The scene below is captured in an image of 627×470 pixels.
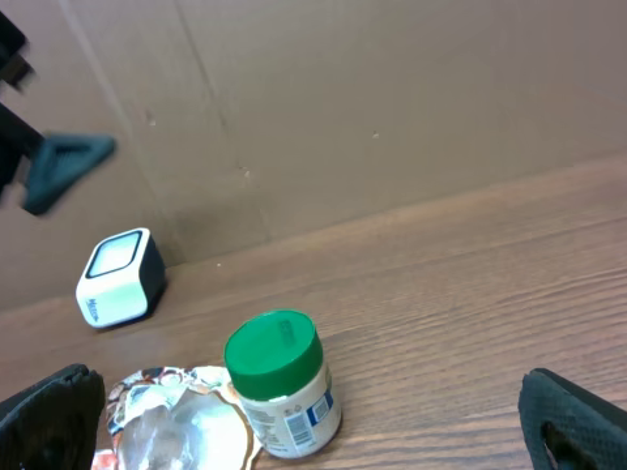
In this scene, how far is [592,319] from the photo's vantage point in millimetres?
330

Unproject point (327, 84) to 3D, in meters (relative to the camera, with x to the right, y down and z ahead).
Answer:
(0.018, -0.200, 0.560)

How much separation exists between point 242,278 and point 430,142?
321 mm

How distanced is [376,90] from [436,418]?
41.4 centimetres

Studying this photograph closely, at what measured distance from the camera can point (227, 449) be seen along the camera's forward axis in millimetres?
317

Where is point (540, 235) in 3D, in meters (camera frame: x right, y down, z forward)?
(0.245, 0.001, 0.453)

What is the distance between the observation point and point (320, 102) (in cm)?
57.1

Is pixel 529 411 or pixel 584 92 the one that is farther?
pixel 584 92

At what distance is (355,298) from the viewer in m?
0.458

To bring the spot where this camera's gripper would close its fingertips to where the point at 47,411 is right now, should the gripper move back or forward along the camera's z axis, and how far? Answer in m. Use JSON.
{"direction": "back", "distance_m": 0.017}

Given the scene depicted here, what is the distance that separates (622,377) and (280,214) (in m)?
0.468

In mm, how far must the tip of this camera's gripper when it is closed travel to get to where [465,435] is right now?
230

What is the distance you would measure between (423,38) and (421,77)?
47 millimetres

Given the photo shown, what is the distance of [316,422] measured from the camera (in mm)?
287

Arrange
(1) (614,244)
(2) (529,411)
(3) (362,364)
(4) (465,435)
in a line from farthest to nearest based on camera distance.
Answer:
1. (1) (614,244)
2. (3) (362,364)
3. (4) (465,435)
4. (2) (529,411)

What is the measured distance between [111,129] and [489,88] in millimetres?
524

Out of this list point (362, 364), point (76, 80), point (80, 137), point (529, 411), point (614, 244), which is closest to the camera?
point (529, 411)

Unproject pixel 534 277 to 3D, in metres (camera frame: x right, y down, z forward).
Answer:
(0.209, 0.040, 0.395)

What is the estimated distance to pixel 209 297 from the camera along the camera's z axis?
56.3cm

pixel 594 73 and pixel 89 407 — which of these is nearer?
pixel 89 407

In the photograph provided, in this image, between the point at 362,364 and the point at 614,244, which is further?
the point at 614,244

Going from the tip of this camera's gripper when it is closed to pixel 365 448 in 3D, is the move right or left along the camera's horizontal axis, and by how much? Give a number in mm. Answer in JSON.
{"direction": "right", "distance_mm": 35}

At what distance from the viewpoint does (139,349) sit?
50.5 cm

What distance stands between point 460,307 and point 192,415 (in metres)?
0.250

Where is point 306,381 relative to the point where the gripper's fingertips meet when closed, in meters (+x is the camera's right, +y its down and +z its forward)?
(-0.006, 0.061, 0.180)

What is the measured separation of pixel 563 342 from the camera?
319 millimetres

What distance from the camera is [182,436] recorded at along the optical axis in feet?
1.036
